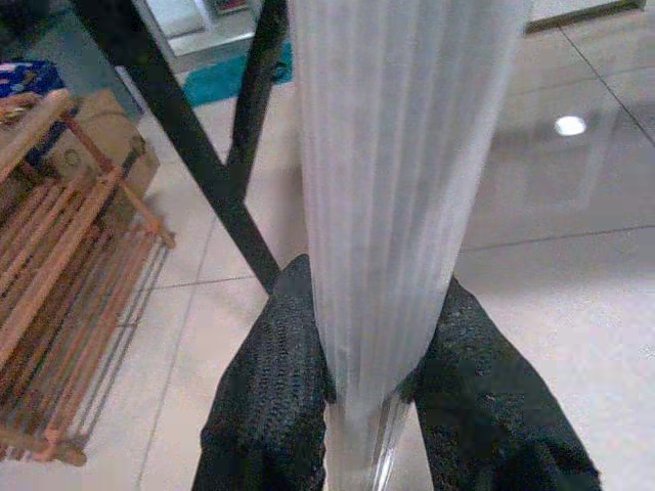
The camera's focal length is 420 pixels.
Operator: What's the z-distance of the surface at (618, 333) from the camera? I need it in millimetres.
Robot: 729 mm
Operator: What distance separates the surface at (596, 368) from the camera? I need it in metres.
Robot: 0.706 m
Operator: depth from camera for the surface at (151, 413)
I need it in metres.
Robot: 0.867 m
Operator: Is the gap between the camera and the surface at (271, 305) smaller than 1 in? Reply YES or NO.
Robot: NO
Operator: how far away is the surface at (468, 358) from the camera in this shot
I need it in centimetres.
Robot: 6.4 cm
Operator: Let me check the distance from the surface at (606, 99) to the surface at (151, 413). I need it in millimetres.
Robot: 1317 mm
